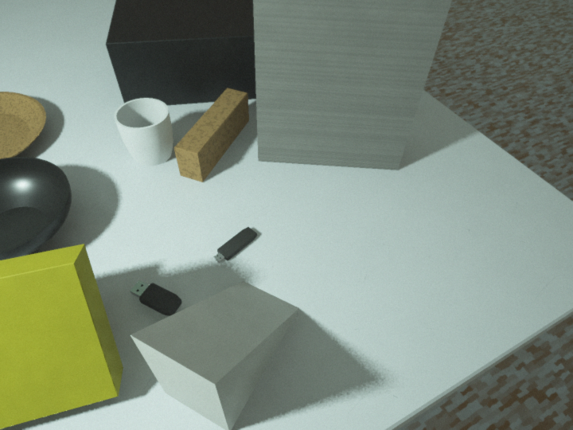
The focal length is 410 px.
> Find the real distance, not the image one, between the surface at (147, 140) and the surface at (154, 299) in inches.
7
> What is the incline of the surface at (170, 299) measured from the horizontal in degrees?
5
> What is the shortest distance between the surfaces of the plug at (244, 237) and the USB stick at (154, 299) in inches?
2
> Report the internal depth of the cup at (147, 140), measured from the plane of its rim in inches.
2
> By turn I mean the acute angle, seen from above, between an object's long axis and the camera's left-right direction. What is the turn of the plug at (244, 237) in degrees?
48
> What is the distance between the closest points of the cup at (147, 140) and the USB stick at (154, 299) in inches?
6
